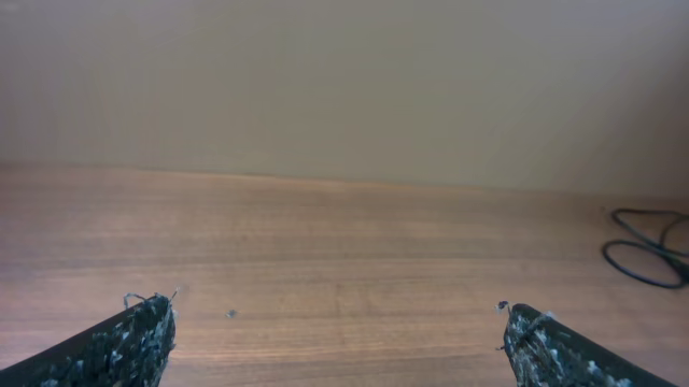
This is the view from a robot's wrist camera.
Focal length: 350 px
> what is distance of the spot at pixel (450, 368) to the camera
Estimated at 0.333 m.
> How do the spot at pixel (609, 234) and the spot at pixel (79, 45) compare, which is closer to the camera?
Looks like the spot at pixel (79, 45).
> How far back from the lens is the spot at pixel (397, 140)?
The depth is 0.646 m.
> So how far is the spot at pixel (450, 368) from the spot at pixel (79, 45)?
About 0.645 m apart.
